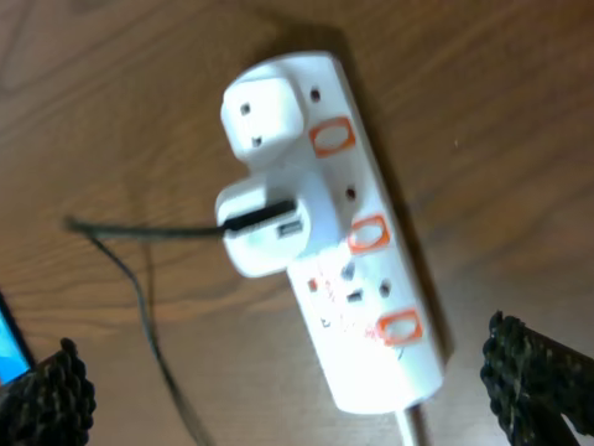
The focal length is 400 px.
Estimate the distance from the camera to the red-outlined switch at x=371, y=233. Measure in centimeters. Answer in a sentence.

From the viewpoint of this photo, the red-outlined switch at x=371, y=233 is 21.6 centimetres away.

Can you tell how far the adapter at x=265, y=233 is from the camera (centimeters)? Answer in a sentence.

From the viewpoint of this photo, the adapter at x=265, y=233 is 20.1 centimetres away.

Could you estimate how far the spot at x=64, y=196 is from the camera (centimeters)? Answer in a sentence.

Looking through the camera, the spot at x=64, y=196 is about 34.1 centimetres away.

Tell me the distance between the adapter at x=265, y=233 and the spot at x=371, y=146. Measure in centimeters. Answer in a sentence.

The estimated distance from the spot at x=371, y=146 to the adapter at x=265, y=233 is 8.0 centimetres.

Could you estimate how far the spot at x=423, y=410 is from the camera (centimeters)? Answer in a sentence.

The spot at x=423, y=410 lies at roughly 25.2 centimetres from the camera.

Is it the spot at x=371, y=146 or the spot at x=31, y=61 that's closer to the camera? Answer in a sentence.

The nearer to the camera, of the spot at x=371, y=146 and the spot at x=31, y=61, is the spot at x=371, y=146.

Work out whether the spot at x=188, y=342 or the spot at x=340, y=31 is the more distant one. Answer in a sentence.

For the spot at x=188, y=342 versus the spot at x=340, y=31, the deeper object is the spot at x=188, y=342.

